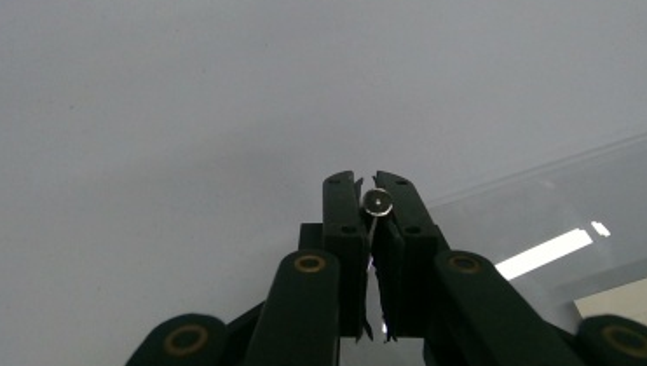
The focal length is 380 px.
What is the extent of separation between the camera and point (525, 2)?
0.20 metres

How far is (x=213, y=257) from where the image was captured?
0.15 m

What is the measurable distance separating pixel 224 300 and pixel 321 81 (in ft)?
0.35

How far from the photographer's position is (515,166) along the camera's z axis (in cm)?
16.9

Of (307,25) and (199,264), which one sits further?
(307,25)

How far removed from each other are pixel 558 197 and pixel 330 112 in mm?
108

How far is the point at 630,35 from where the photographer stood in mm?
199

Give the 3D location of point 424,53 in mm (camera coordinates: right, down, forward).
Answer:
(51, -65, 190)

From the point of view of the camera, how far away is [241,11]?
0.628 ft

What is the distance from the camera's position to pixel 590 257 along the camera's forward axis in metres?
0.15

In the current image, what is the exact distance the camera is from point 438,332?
73 mm

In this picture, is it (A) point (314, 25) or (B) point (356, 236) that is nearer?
(B) point (356, 236)

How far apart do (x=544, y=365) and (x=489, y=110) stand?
15.2 centimetres

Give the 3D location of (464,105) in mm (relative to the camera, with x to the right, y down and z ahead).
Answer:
(67, -37, 180)

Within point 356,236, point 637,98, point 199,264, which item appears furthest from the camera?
point 637,98

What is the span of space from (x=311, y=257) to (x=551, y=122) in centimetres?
15.7

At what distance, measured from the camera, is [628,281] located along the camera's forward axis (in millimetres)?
152
